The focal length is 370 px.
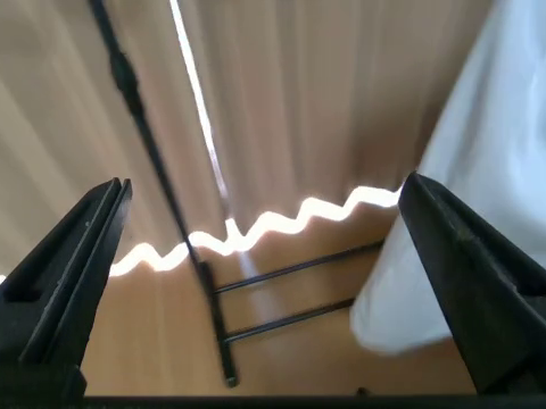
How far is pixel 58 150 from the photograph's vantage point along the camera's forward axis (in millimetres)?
831

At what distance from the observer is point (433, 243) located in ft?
0.456

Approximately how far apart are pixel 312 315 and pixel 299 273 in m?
0.141

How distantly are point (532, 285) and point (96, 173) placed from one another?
3.179ft

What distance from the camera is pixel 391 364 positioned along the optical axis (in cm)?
94.9

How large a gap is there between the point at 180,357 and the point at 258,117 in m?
0.674

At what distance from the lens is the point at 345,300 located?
41.28 inches

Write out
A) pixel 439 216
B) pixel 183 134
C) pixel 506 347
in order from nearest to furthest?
pixel 506 347
pixel 439 216
pixel 183 134

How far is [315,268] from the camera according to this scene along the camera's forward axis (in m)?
1.131

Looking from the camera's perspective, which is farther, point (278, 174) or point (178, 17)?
point (278, 174)

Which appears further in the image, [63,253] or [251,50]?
[251,50]

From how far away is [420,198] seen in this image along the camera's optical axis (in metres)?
0.150

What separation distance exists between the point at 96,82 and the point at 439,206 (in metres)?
0.774

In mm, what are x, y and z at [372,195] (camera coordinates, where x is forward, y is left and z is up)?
(1266, -324, 30)

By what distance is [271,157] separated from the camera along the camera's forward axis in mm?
1029

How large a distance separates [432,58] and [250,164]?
524 millimetres

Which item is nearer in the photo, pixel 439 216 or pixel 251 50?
pixel 439 216

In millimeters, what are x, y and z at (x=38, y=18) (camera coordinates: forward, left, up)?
(636, 435, 345)

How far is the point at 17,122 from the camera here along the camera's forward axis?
29.63 inches

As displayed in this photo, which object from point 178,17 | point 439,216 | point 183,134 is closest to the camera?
point 439,216

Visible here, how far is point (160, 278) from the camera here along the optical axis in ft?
3.755

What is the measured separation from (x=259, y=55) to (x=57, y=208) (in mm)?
680

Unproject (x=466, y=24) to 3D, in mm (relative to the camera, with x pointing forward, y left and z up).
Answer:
(905, -450, 422)
